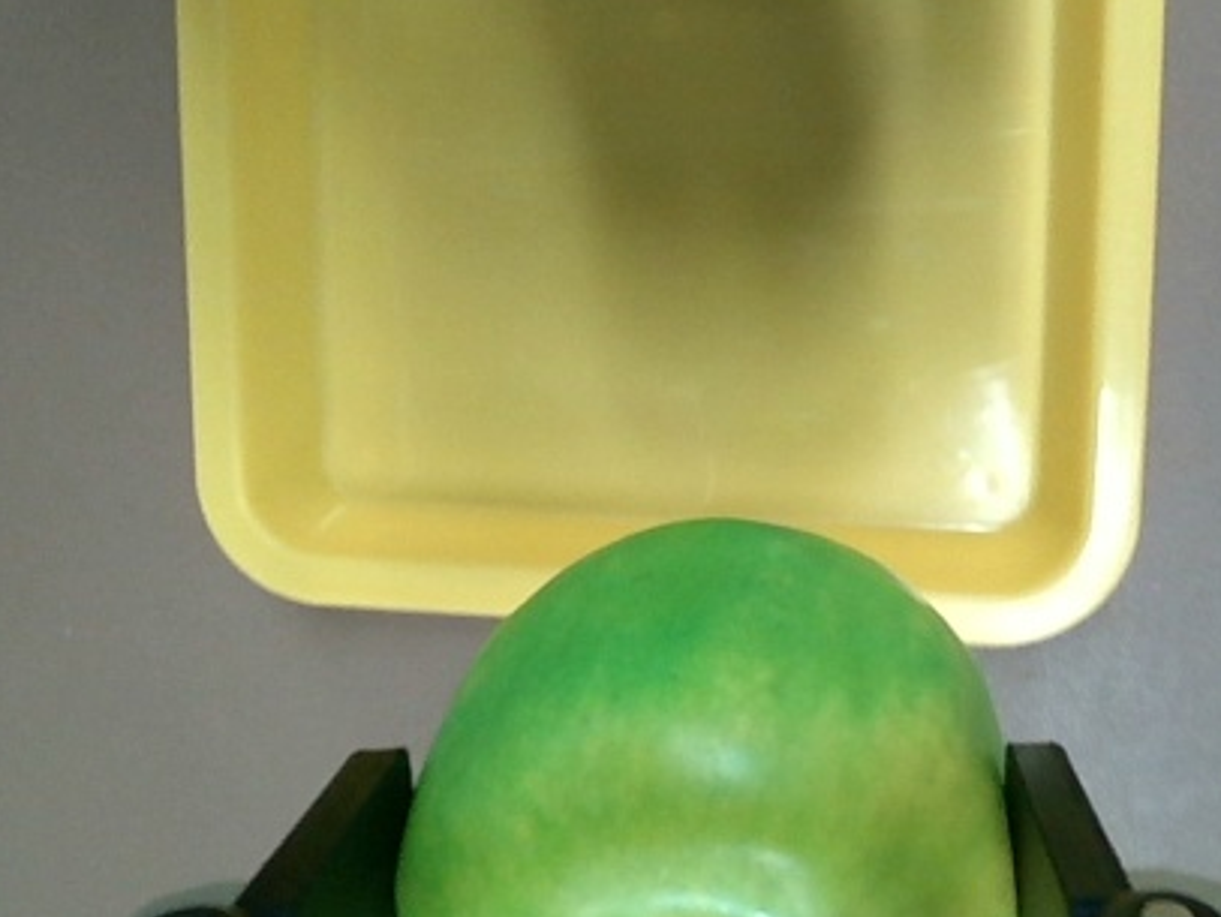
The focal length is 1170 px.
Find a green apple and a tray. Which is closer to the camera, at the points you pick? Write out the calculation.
Green apple: pixel (708, 831), depth ≈ 11.7 cm
Tray: pixel (669, 13), depth ≈ 32.5 cm
Comparison: 11.7 < 32.5
Closer to the camera: green apple
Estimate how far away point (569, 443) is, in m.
0.341
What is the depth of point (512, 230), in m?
0.338
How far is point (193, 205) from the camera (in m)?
0.321
